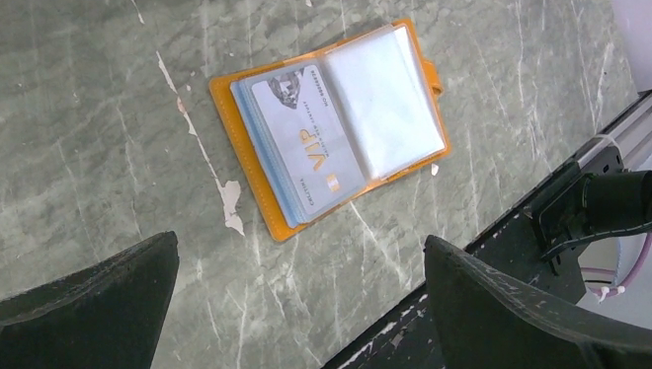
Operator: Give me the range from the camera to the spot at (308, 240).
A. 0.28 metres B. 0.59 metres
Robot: A
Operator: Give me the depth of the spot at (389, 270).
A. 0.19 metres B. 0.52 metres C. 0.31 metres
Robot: C
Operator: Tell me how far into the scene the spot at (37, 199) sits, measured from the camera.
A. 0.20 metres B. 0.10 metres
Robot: A
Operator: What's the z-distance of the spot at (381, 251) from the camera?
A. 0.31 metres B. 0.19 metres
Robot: A
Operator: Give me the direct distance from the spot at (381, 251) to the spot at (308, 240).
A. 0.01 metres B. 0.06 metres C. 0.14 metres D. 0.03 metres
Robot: B
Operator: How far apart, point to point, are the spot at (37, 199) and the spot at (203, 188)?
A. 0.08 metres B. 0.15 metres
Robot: A
